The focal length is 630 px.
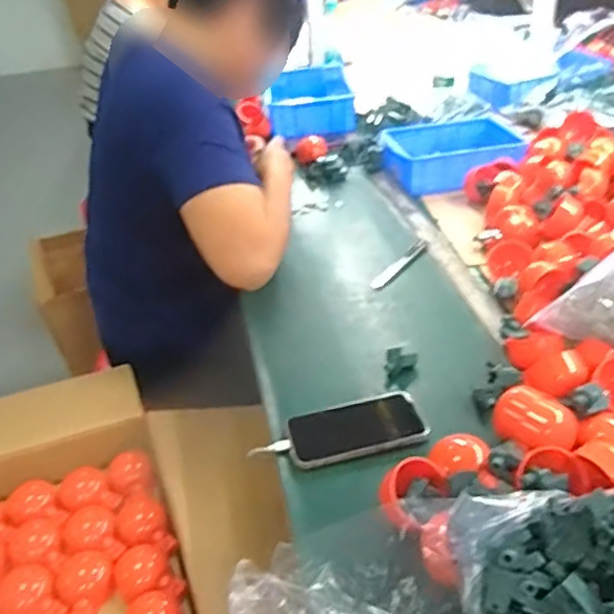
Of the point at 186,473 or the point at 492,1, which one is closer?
the point at 186,473

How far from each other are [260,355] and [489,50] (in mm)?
1349

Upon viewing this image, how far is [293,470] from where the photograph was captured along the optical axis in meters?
0.670

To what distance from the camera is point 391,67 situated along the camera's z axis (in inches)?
80.98

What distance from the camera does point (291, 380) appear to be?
0.777m

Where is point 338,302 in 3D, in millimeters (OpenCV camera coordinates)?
(44, -7, 901)

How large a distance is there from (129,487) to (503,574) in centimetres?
53.2

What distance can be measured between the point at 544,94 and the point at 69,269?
1261mm

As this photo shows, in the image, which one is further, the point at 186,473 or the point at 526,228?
the point at 526,228

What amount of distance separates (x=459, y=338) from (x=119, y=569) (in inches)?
19.61

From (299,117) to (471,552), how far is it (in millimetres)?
1178

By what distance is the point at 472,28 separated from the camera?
1.806 m

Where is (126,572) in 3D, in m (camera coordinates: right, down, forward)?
(-0.206, 0.303, 0.724)

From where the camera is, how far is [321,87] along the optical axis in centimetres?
167.3

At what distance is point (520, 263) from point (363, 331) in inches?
9.94

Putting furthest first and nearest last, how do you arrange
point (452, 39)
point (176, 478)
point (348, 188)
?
1. point (452, 39)
2. point (348, 188)
3. point (176, 478)

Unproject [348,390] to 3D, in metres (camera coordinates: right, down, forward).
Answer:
(0.050, 0.100, 0.760)

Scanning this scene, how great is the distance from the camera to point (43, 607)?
0.695m

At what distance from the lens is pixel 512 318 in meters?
0.796

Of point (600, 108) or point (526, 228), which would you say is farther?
point (600, 108)

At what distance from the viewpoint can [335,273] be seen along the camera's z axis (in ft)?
3.185

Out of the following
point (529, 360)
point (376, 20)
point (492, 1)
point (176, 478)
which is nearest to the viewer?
point (529, 360)

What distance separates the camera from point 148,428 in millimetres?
857
